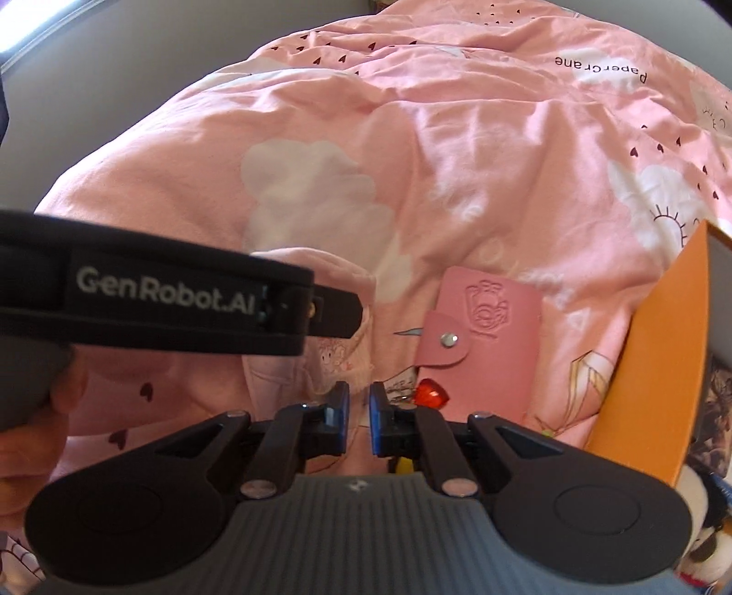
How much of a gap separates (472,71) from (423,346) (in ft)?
1.061

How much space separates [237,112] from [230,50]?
1.340m

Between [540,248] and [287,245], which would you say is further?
[540,248]

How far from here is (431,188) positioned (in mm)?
251

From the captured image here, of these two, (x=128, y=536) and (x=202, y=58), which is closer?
(x=128, y=536)

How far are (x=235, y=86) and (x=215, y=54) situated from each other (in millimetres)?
1192

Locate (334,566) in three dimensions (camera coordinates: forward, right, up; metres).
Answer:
(0.037, -0.003, -0.035)

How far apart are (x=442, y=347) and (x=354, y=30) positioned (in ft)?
1.916

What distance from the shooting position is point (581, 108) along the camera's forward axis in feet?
0.875

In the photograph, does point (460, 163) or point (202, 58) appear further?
point (202, 58)

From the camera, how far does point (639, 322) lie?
191 millimetres

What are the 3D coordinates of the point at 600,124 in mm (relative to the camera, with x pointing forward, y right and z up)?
(260, 259, 198)

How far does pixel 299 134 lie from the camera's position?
22.6 centimetres

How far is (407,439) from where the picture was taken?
0.094 m

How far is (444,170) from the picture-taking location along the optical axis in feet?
0.817

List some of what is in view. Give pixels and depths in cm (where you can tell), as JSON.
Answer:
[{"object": "charm", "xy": [429, 394], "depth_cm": 19.8}, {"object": "pouch", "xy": [329, 267]}, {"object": "box", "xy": [654, 375]}, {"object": "wallet", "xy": [492, 353], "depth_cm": 20.6}]

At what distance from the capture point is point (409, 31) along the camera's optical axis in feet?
1.557

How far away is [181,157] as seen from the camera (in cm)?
18.6
